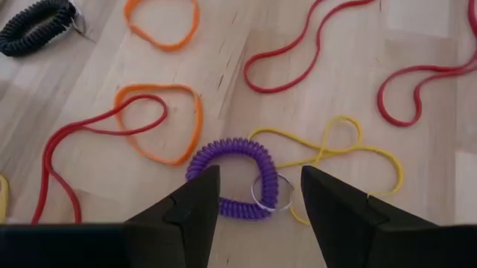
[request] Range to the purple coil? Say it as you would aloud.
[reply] thirteen centimetres
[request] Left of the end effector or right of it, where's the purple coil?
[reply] left
